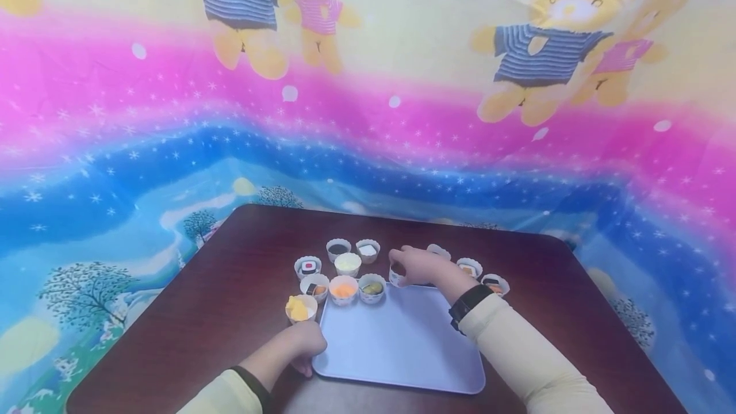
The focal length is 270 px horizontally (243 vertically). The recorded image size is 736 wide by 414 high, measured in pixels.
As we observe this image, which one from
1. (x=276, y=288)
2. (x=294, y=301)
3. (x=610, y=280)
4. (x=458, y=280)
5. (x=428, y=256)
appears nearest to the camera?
(x=458, y=280)

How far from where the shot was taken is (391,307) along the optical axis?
1.917 ft

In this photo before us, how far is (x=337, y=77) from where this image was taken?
572 mm

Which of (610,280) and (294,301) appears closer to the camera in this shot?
(294,301)

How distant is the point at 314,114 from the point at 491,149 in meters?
0.440

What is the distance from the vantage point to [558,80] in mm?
529

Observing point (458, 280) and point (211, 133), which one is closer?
point (458, 280)

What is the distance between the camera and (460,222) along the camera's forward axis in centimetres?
82.6

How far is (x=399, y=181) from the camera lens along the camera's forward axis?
706mm

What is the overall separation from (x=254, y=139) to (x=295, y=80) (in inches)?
8.18

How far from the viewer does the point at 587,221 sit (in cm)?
79.8

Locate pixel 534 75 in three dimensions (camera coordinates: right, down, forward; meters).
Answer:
(0.319, -0.280, 0.520)

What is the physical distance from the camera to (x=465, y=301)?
40.1 cm

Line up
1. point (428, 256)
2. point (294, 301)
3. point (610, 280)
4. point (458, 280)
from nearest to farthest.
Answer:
point (458, 280)
point (428, 256)
point (294, 301)
point (610, 280)

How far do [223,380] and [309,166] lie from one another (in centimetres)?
53.8

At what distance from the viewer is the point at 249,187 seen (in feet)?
2.694

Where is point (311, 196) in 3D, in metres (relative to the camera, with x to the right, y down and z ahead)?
(-0.169, -0.036, 0.825)

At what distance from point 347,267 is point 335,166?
0.303 m

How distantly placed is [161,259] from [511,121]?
2.656ft

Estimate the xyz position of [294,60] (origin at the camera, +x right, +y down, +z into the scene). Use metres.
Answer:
(-0.158, -0.356, 0.592)

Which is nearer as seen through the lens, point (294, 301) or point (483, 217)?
point (294, 301)

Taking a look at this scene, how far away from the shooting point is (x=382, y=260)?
71.5 cm

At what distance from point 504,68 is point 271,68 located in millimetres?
473
